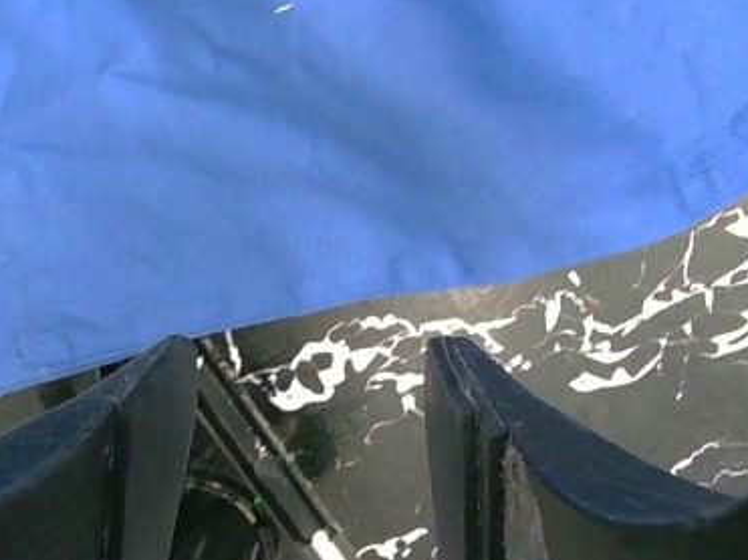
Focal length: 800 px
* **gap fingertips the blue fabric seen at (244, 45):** 0.15 m
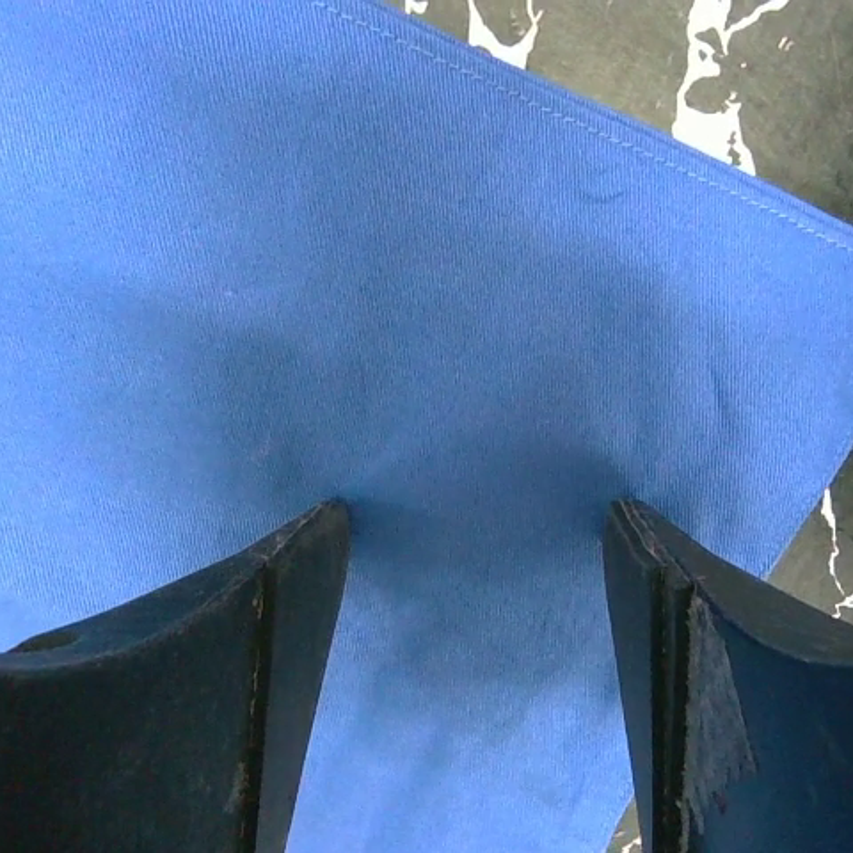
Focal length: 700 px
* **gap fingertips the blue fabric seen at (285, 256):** 0.06 m
